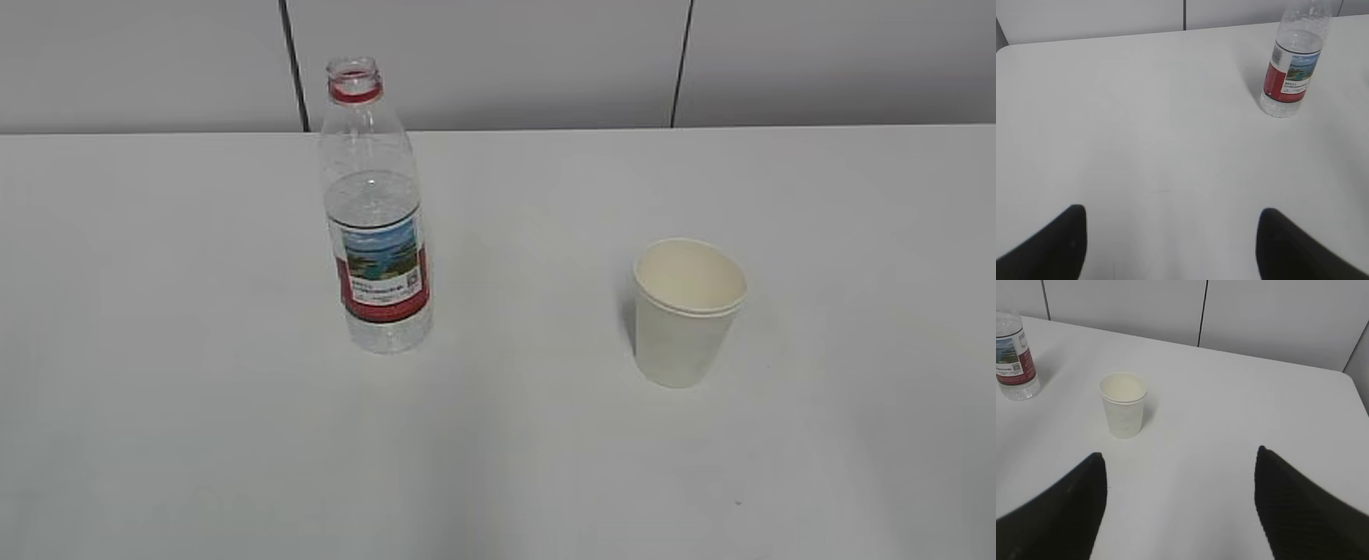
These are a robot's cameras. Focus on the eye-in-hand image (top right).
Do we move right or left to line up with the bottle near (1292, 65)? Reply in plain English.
To center on the bottle near (1292, 65), the arm must translate right.
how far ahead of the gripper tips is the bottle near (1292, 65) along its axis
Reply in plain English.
The approach depth from the fingertips to the bottle near (1292, 65) is about 12.9 in.
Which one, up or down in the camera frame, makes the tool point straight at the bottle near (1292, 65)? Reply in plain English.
Per the wrist feed, pointing the jaws at the bottle near (1292, 65) needs a move up.
